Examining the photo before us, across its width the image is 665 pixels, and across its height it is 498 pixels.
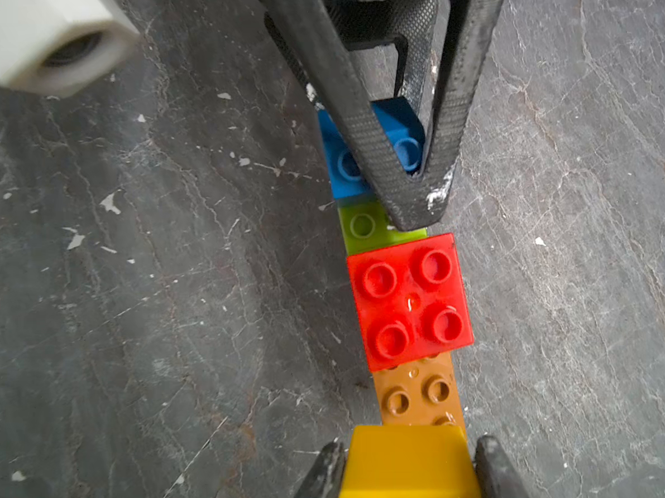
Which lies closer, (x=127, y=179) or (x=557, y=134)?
(x=557, y=134)

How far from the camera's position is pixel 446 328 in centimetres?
11.8

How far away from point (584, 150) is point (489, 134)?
5.6cm

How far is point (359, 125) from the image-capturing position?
10.0 cm

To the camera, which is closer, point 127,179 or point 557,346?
point 557,346

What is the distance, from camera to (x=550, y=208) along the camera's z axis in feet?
0.628

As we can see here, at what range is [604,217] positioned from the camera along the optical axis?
18.6 cm

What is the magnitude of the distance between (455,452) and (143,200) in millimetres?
198

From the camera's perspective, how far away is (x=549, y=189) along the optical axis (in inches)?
7.58

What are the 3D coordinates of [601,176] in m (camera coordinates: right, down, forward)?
(0.153, -0.039, 0.189)

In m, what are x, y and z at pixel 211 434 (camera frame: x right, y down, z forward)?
(-0.059, 0.088, 0.206)

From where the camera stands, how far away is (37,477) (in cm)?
21.6

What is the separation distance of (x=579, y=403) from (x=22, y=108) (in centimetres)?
33.3

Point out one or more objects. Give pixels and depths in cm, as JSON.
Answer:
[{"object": "yellow brick", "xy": [407, 491], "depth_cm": 7.7}, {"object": "red brick", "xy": [410, 299], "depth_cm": 12.1}]

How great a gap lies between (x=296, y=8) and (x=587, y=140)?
18.6cm

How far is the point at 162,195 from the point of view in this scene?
222mm

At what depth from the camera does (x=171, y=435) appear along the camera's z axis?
209 millimetres

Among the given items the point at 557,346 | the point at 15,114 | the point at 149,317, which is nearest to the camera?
the point at 557,346
